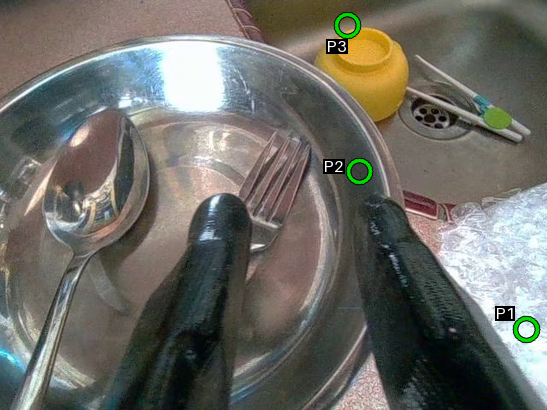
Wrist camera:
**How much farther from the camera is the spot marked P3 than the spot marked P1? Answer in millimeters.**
314

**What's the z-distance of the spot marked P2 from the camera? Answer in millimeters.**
136

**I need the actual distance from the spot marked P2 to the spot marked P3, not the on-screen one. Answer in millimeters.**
348

